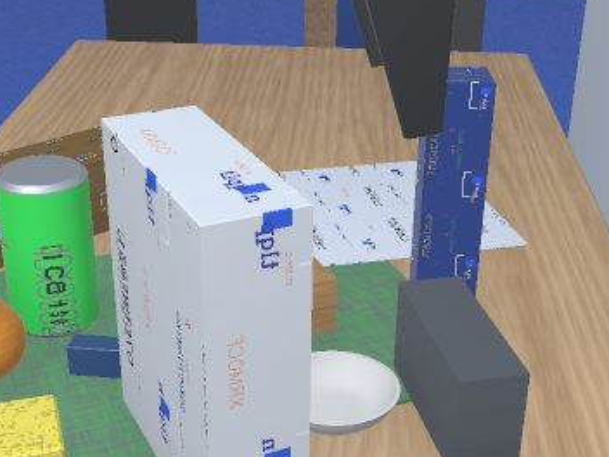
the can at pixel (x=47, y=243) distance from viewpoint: 751 millimeters
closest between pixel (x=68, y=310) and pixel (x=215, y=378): Pixel (x=215, y=378)
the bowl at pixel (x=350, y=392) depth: 721 millimeters
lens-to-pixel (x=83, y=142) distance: 955 millimeters
